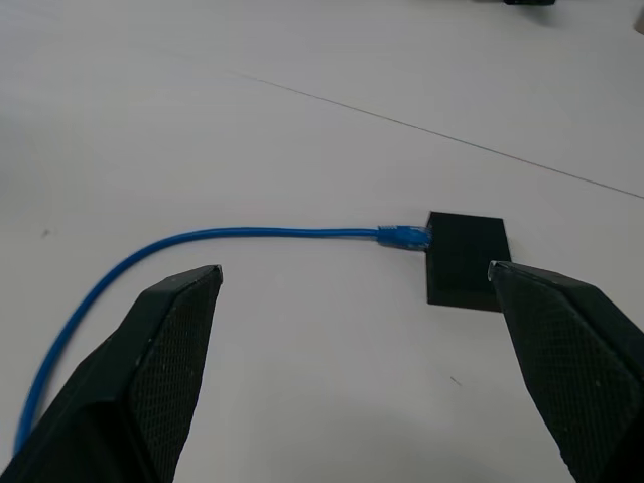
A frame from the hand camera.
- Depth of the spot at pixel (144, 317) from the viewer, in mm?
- 69mm
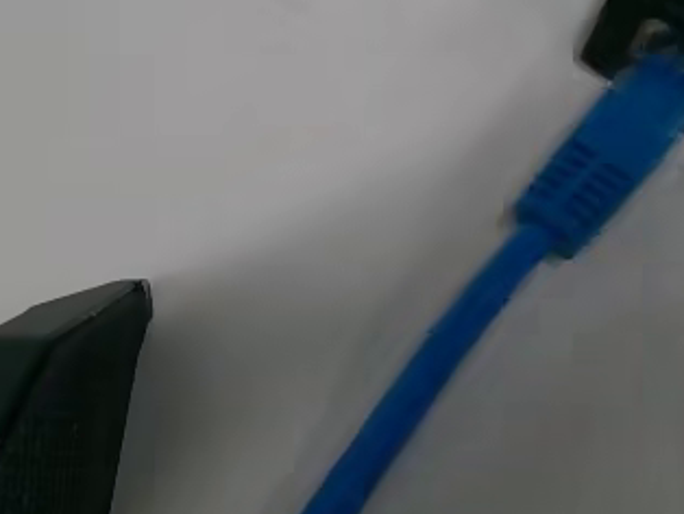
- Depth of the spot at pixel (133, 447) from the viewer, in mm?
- 102mm
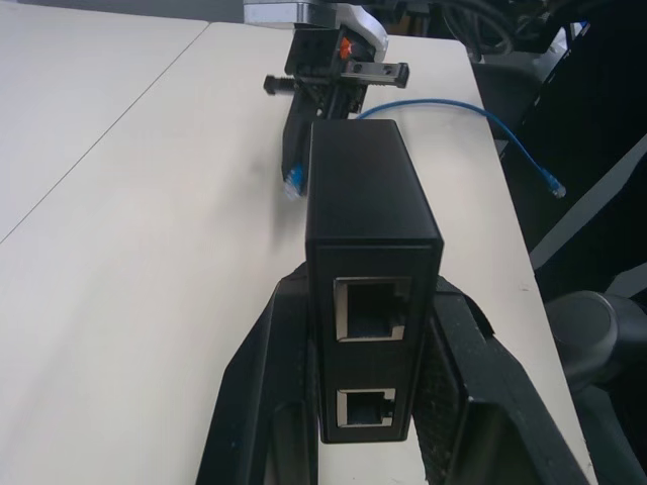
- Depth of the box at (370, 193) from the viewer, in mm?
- 71mm
